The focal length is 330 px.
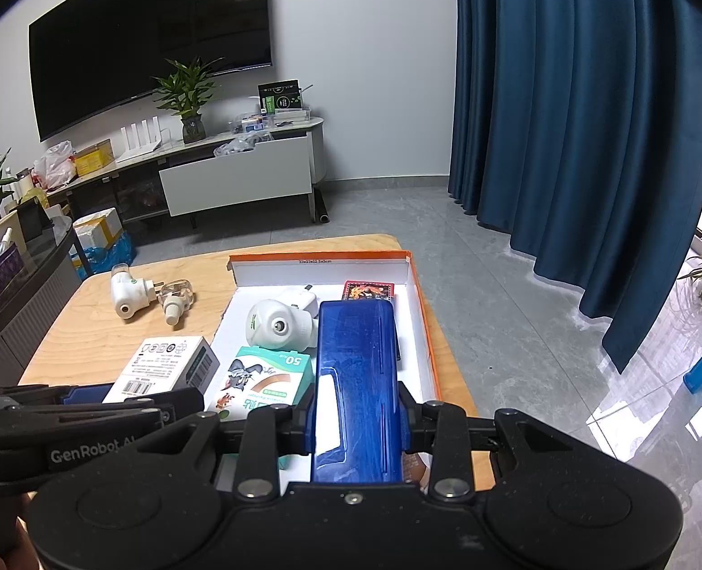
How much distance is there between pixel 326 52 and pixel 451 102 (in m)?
0.69

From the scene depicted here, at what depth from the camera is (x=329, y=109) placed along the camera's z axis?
5.026 ft

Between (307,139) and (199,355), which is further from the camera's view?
(307,139)

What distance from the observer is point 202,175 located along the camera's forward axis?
1.19 meters

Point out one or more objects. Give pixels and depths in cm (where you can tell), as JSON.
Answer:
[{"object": "teal bandage box", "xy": [266, 382], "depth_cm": 26.7}, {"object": "card pack", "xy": [368, 289]}, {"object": "leaf-logo vaporizer", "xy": [275, 325], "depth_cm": 29.0}, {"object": "blue plastic case", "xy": [356, 377]}, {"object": "adapter box", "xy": [171, 368], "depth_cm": 16.9}]

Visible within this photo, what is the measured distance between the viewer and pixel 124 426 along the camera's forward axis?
0.330 ft

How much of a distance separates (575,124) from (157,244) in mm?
1776

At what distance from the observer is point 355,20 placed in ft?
4.11

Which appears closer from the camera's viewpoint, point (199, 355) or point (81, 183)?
point (199, 355)

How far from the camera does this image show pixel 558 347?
81.9cm

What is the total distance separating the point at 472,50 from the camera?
3.923ft

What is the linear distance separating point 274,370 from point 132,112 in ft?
5.78

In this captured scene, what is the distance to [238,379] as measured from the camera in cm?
27.0

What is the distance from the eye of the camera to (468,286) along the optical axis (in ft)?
3.52

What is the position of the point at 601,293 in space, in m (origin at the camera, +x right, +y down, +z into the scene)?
(0.772, 0.012, 0.827)

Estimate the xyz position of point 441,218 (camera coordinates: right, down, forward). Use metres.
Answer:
(0.418, -0.312, 1.516)

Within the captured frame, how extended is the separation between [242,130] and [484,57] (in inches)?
43.11

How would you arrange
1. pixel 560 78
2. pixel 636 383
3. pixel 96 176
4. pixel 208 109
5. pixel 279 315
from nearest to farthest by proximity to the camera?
pixel 279 315 < pixel 636 383 < pixel 560 78 < pixel 96 176 < pixel 208 109
